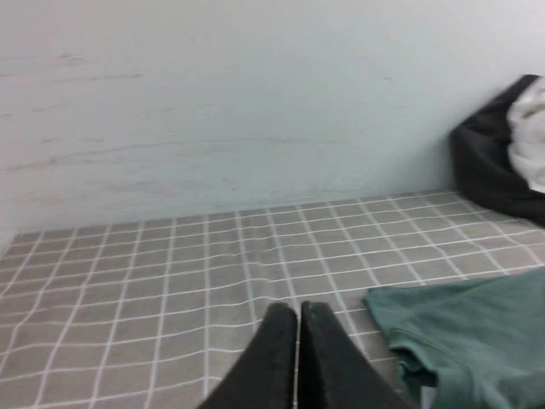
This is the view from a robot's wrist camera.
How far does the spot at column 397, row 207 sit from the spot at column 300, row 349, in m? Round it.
0.68 m

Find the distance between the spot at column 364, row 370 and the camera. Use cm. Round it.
8 cm

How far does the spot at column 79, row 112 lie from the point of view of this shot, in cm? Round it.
70 cm

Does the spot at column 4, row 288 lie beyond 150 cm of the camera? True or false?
false

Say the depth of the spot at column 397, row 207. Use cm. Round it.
76 cm

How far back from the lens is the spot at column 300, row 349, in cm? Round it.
10 cm

